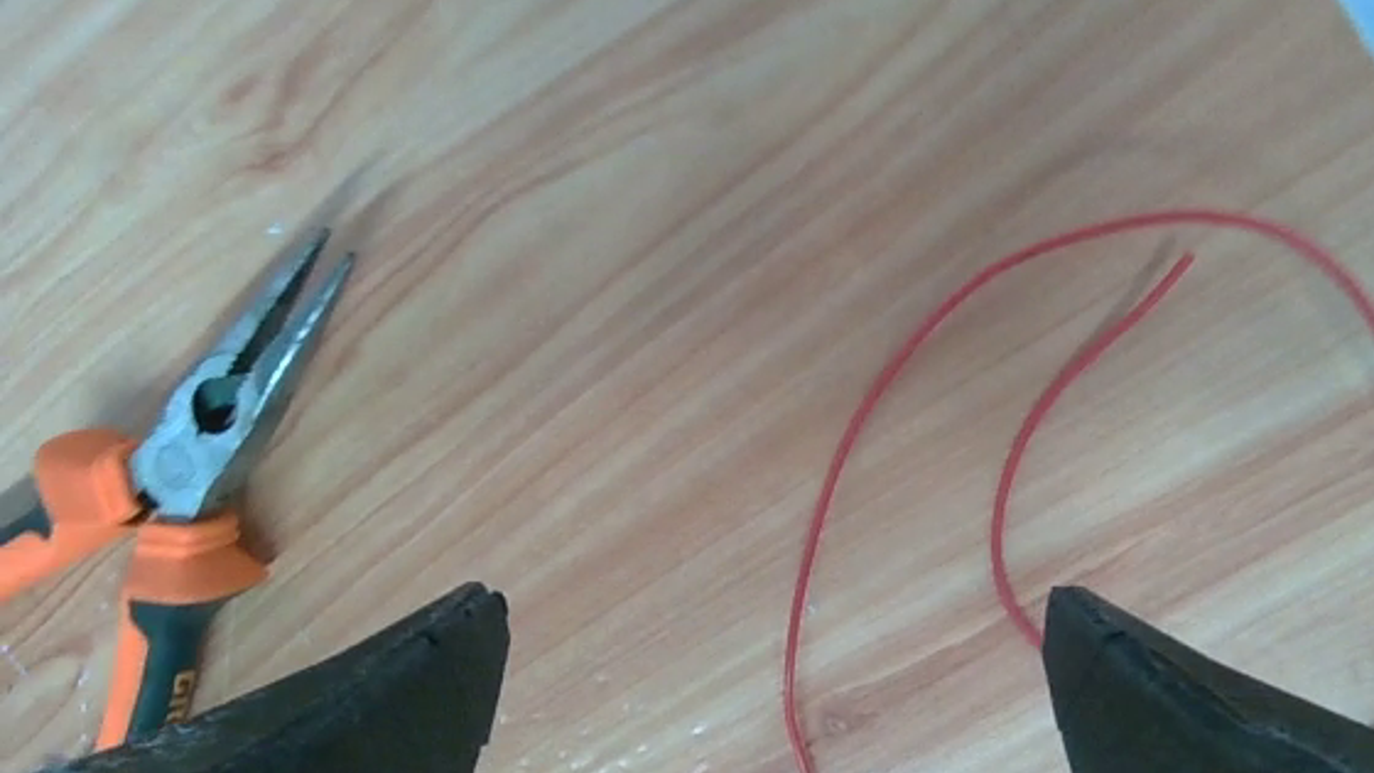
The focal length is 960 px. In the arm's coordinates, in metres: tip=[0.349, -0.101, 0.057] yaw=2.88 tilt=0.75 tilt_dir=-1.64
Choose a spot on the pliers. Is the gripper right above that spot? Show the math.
Pliers: at (101, 487)
Where the gripper would land: (783, 552)
Offset right in the picture ≈ -0.136 m
Offset up in the picture ≈ 0.012 m
Picture right, in the arm's axes = (cos(yaw), sin(yaw)) = (cos(2.88), sin(2.88)) = (-0.966, 0.259)
Picture up, in the arm's axes = (-sin(yaw), cos(yaw)) = (-0.259, -0.966)
Move = offset right * picture right + offset up * picture up = -0.136 * (-0.966, 0.259) + 0.012 * (-0.259, -0.966) = (0.128, -0.047) m
New position = tip + move = (0.349, -0.101) + (0.128, -0.047) = (0.477, -0.148) m
Length of the move = sqrt(0.128^2 + (-0.047)^2) = 0.136 m
Lined up (within 0.02 m)? 0.136 >= 0.02, so no
